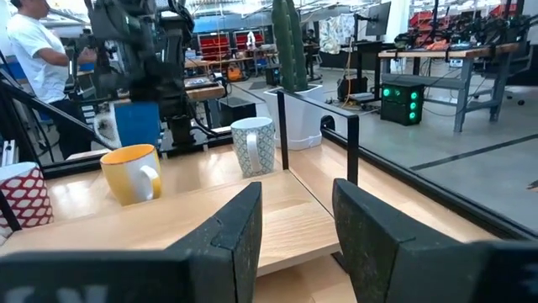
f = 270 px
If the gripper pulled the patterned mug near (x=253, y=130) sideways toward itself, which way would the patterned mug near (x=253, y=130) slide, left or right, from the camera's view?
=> Right.
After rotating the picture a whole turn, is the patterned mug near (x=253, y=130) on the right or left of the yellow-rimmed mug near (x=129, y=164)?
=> Right.
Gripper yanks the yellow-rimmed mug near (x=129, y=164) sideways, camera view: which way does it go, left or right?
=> Right.
